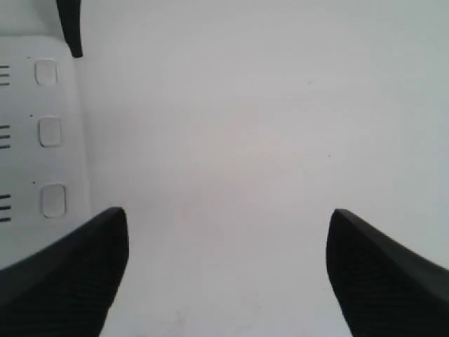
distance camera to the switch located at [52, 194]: 8 inches.
